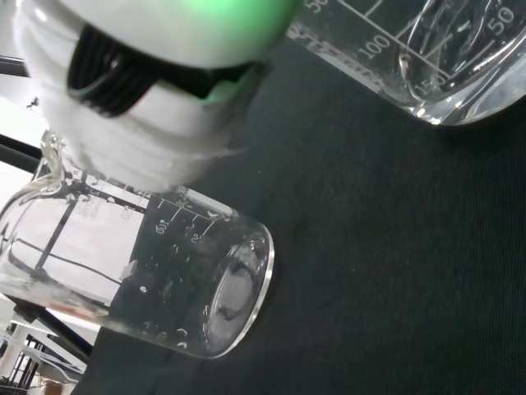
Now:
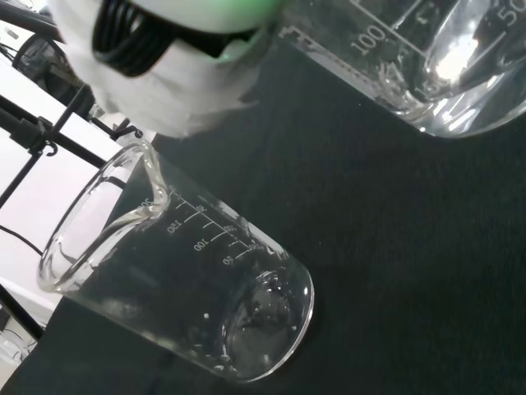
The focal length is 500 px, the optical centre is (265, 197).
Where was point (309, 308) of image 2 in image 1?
[268, 268]
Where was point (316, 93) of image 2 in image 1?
[282, 59]
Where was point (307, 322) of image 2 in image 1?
[267, 282]
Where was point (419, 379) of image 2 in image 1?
[354, 311]
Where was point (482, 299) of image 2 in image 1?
[408, 209]
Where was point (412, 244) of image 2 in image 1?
[353, 174]
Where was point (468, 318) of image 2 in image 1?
[397, 233]
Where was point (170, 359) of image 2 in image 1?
[168, 353]
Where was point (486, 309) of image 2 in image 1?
[412, 217]
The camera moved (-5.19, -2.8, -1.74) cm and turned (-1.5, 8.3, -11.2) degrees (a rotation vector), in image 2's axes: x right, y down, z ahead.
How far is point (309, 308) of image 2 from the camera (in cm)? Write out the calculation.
Match in image 1: (268, 268)
Lens distortion: small
With the camera's turn undone = (268, 268) rotated by (1.5, -8.3, 11.2) degrees = (183, 248)
Parallax in x = 183 - 309 = -126 px
Pixels from centre = 183 - 265 = -82 px
Depth = (focal length * move right - pixels from centre * move ahead) / parallax = (500 * (-5.19) - (-82) * (-1.74)) / (-126) = (-2595 - 142.68) / (-126) = -2737.68 / (-126) = 21.7 cm
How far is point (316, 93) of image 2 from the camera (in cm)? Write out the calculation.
Match in image 1: (282, 59)
Lens distortion: small
With the camera's turn undone = (282, 59) rotated by (1.5, -8.3, 11.2) degrees = (238, 44)
Parallax in x = 238 - 316 = -78 px
Pixels from centre = 238 - 265 = -27 px
Depth = (focal length * move right - pixels from centre * move ahead) / parallax = (500 * (-5.19) - (-27) * (-1.74)) / (-78) = (-2595 - 46.98) / (-78) = -2641.98 / (-78) = 33.9 cm
